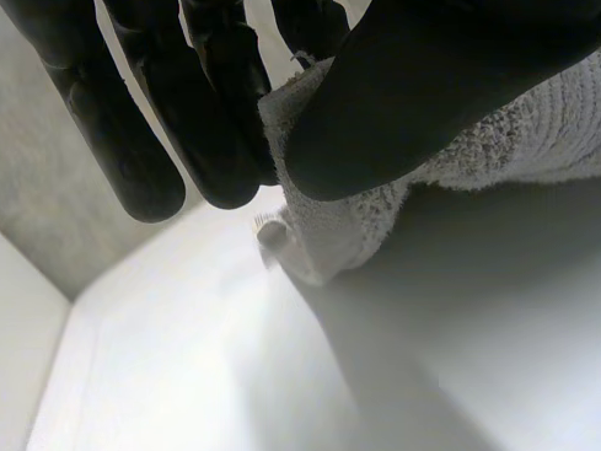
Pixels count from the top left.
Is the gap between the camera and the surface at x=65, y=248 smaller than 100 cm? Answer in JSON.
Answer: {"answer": true}
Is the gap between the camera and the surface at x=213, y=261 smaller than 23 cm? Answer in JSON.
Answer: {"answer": false}
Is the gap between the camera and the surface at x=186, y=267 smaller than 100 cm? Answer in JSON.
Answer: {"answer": true}
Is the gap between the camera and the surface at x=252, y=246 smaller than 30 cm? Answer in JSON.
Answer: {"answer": false}
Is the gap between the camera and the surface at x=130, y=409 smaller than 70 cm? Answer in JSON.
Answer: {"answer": true}
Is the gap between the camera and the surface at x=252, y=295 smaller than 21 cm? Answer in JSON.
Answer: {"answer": false}
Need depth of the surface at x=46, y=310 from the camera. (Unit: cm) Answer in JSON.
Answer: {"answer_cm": 60.7}
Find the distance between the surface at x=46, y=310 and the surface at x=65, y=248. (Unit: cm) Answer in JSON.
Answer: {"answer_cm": 10.0}
